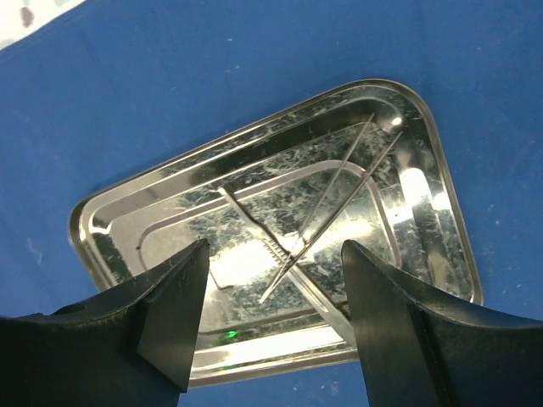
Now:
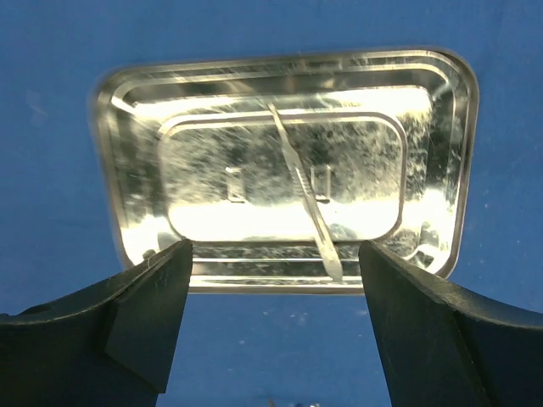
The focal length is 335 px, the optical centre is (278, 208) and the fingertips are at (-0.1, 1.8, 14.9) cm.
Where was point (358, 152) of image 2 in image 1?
[324, 207]
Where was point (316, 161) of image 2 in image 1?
[285, 229]
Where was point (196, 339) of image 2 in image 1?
out of view
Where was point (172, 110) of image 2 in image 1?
[138, 220]
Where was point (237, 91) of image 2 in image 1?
[187, 184]
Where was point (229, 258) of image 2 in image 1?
[241, 341]
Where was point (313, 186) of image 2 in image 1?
[291, 254]
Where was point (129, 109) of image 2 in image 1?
[102, 230]
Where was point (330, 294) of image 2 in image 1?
[352, 359]
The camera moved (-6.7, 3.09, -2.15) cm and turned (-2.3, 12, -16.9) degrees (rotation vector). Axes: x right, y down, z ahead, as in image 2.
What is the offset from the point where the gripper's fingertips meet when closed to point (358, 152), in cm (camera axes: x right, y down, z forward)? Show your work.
In image 1: (324, 207)
Lens distortion: small
Corrected for the turn = (324, 207) rotated by (2.3, -12, 16.9) degrees = (255, 197)
Parallax in x = 255 - 358 = -103 px
Pixels from centre = 255 - 278 = -23 px
Depth = (focal length * move right - pixels from centre * move ahead) / parallax = (335 * (-6.7) - (-23) * (-2.15)) / (-103) = (-2244.5 - 49.45) / (-103) = -2293.95 / (-103) = 22.3 cm
Right of the camera = (x - centre x) * depth / focal length = (358 - 278) * 22.3 / 335 = 5.3 cm
Down from the camera = (y - centre y) * depth / focal length = (152 - 208) * 22.3 / 335 = -3.7 cm
From the fingertips = (right, down, depth) - fingertips = (5.3, -3.7, 22.3) - (-0.1, 1.8, 14.9) = (5.4, -5.5, 7.4) cm
Between the fingers? no
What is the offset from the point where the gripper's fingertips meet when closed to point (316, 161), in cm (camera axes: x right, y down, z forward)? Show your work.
In image 1: (285, 229)
Lens distortion: small
Corrected for the turn = (285, 229) rotated by (2.3, -12, 16.9) degrees = (211, 207)
Parallax in x = 211 - 316 = -105 px
Pixels from centre = 211 - 278 = -67 px
Depth = (focal length * move right - pixels from centre * move ahead) / parallax = (335 * (-6.7) - (-67) * (-2.15)) / (-105) = (-2244.5 - 144.05) / (-105) = -2388.55 / (-105) = 22.7 cm
Right of the camera = (x - centre x) * depth / focal length = (316 - 278) * 22.7 / 335 = 2.6 cm
Down from the camera = (y - centre y) * depth / focal length = (161 - 208) * 22.7 / 335 = -3.2 cm
From the fingertips = (right, down, depth) - fingertips = (2.6, -3.2, 22.7) - (-0.1, 1.8, 14.9) = (2.7, -5.0, 7.8) cm
Between the fingers? no
